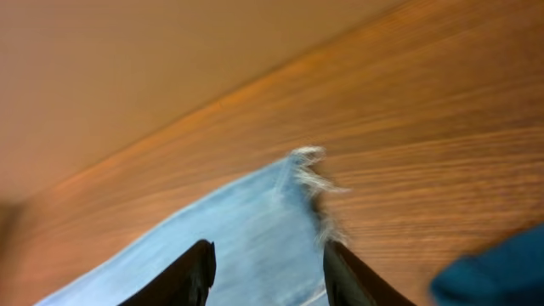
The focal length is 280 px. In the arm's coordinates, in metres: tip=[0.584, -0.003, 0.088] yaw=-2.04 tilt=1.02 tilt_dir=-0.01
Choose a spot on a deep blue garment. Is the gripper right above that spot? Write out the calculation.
Deep blue garment: pixel (495, 279)
Where the gripper would land: (360, 266)
Offset right in the image ≈ 0.062 m
Offset up in the image ≈ -0.007 m
Image right, in the arm's axes = (cos(yaw), sin(yaw)) = (cos(-2.04), sin(-2.04)) = (-0.452, -0.892)
Image up, in the arm's axes = (-sin(yaw), cos(yaw)) = (0.892, -0.452)
Move = offset right × image right + offset up × image up = 0.062 × (-0.452, -0.892) + (-0.007) × (0.892, -0.452) = (-0.034, -0.052) m
Target = tip + move = (0.584, -0.003) + (-0.034, -0.052) = (0.550, -0.055) m
Distance to move = √((-0.034)² + (-0.052)²) = 0.062 m
Lined up (within 0.02 m)? 0.062 ≥ 0.02, so no
